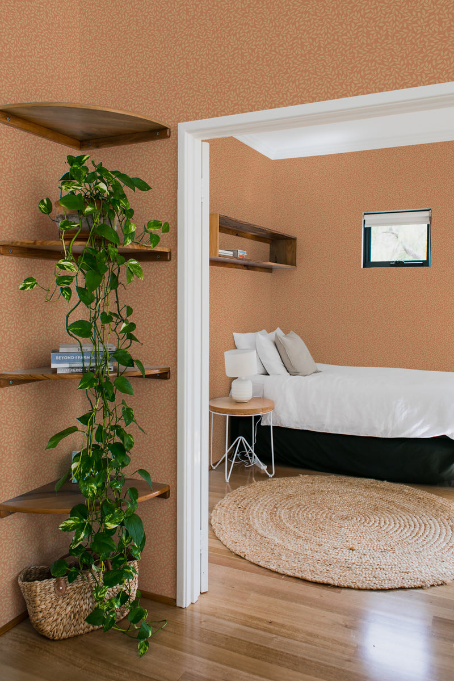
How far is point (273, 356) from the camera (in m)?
4.766
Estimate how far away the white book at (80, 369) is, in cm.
224.4
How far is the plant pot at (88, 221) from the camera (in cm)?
215.6
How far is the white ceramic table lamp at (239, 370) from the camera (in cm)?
405.9
